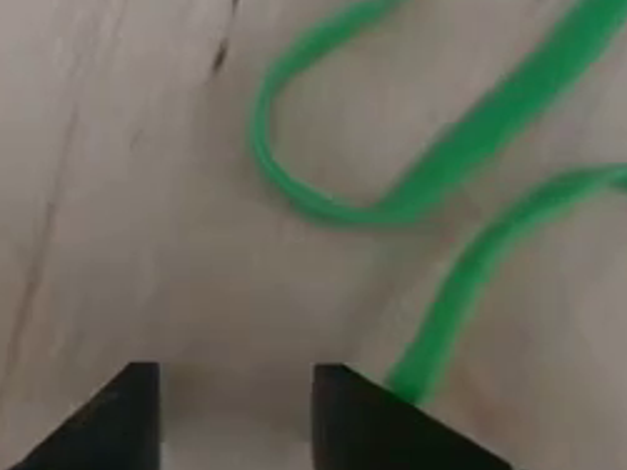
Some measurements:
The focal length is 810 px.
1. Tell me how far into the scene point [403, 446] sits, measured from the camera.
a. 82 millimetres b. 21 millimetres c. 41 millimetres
a.
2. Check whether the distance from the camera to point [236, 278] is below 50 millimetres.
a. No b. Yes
a.
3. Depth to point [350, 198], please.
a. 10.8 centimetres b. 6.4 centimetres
a.
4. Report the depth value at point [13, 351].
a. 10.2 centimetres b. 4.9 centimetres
a.
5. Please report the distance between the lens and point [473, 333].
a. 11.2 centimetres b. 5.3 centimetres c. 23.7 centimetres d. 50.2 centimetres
a.
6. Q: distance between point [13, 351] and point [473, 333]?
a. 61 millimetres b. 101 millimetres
a.
